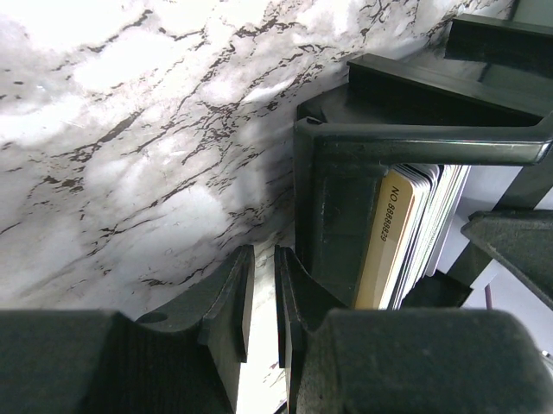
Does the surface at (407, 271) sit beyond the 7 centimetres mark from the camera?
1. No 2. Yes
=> 2
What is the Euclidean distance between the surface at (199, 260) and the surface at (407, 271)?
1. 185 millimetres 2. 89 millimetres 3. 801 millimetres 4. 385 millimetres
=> 2
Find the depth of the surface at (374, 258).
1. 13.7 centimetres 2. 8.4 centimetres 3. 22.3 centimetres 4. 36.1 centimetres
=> 1
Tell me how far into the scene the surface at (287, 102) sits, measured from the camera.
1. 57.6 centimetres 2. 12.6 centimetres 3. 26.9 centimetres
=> 2
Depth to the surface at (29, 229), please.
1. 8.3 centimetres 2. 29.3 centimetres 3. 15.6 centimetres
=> 1
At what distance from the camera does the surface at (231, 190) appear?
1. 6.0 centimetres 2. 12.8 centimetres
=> 2
